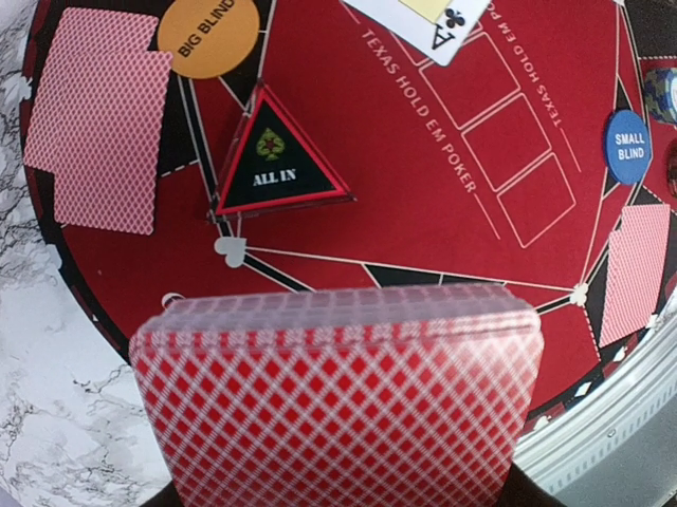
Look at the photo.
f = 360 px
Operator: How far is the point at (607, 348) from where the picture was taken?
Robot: 21.4 centimeters, roughly.
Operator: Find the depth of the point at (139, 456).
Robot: 19.7 centimeters or so.
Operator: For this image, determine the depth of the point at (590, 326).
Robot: Depth: 20.5 centimeters.
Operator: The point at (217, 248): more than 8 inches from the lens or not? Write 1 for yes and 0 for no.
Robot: 0
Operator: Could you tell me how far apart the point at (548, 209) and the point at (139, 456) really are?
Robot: My estimate is 30.9 centimeters.
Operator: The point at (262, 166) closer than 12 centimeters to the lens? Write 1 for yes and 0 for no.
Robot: 0
